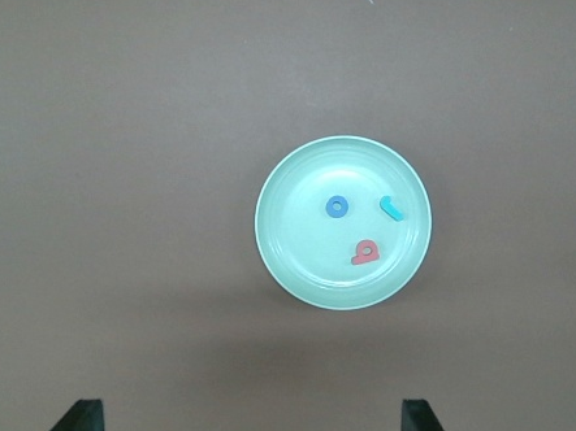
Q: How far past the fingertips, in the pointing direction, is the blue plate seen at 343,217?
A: Approx. 42.4 cm.
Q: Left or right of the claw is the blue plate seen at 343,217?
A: Right.
